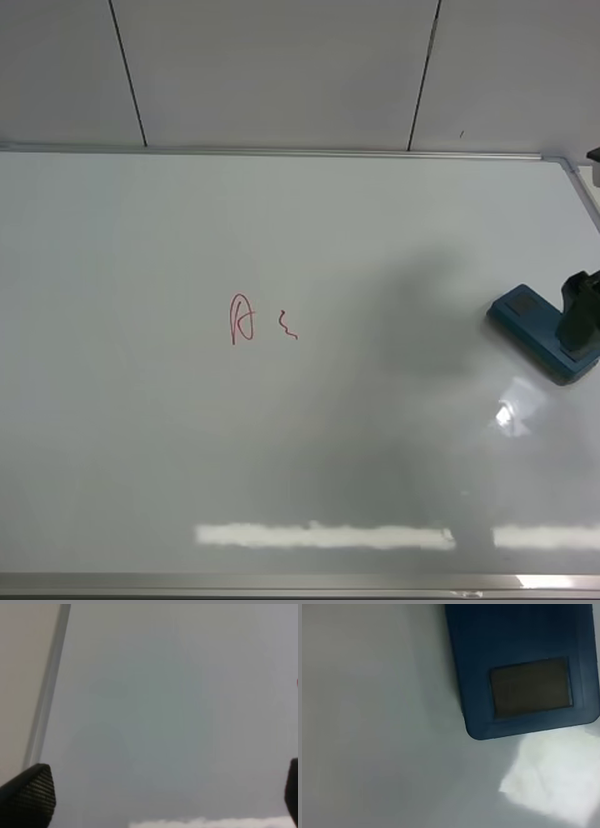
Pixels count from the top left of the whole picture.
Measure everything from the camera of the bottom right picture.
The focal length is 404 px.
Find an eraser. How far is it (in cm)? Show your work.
Pixel: (515, 619)
Endpoints: (447, 624), (592, 609)
Span in pixels = sqrt((592 - 447)**2 + (624 - 609)**2) = 146 px
Actual span ~ 6.0 cm
Depth = focal length * actual span / span in pixels = 404 * 6.0 / 146 = 16.6 cm
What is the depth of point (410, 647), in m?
0.194
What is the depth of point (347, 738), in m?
0.198
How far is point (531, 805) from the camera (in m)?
0.210
